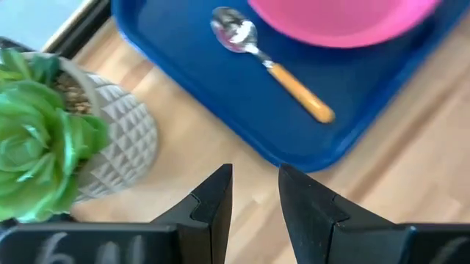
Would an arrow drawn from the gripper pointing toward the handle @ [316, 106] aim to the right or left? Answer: right
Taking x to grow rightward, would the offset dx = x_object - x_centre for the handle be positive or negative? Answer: positive
